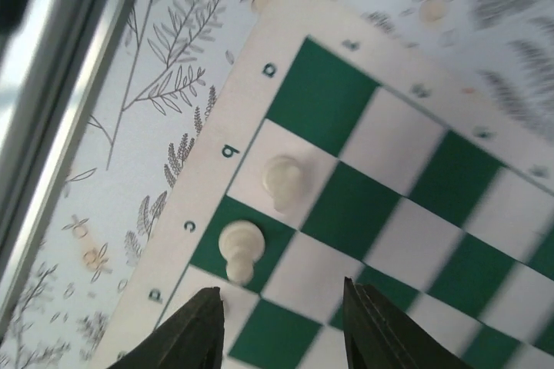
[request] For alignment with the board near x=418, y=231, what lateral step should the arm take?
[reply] right 6.1 cm
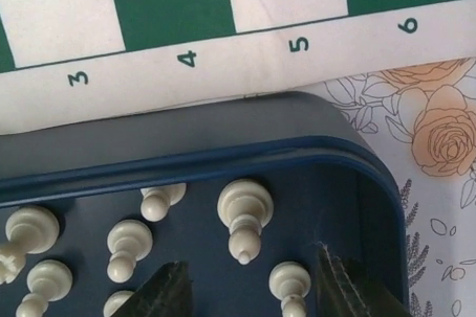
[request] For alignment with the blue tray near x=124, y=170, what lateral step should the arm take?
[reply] left 3.3 cm
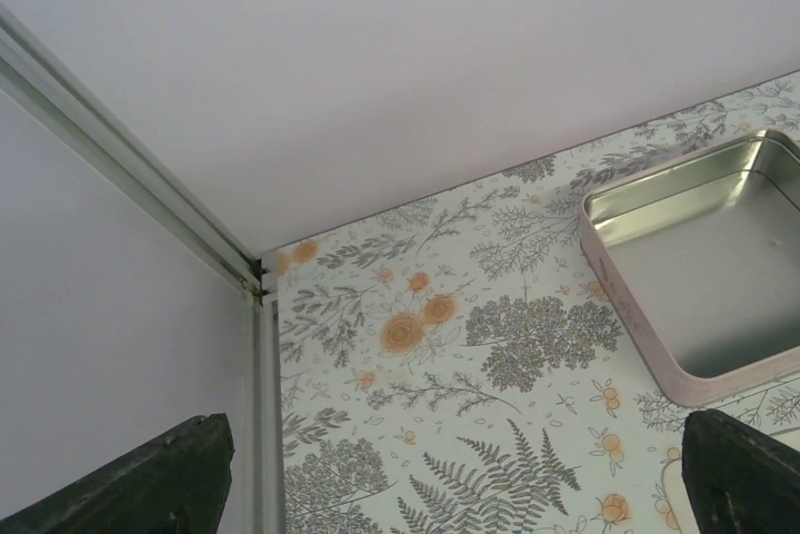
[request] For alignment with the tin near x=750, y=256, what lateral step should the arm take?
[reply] right 25.4 cm
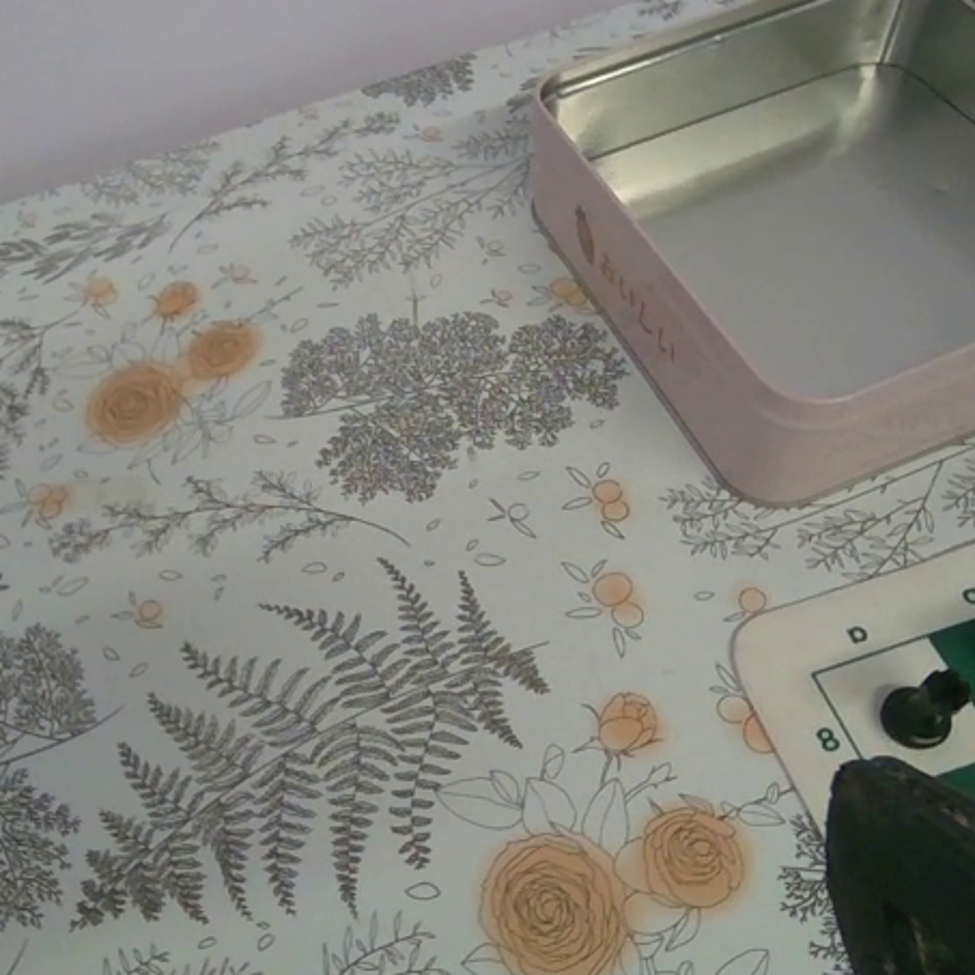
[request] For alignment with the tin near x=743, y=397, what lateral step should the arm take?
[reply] right 10.9 cm
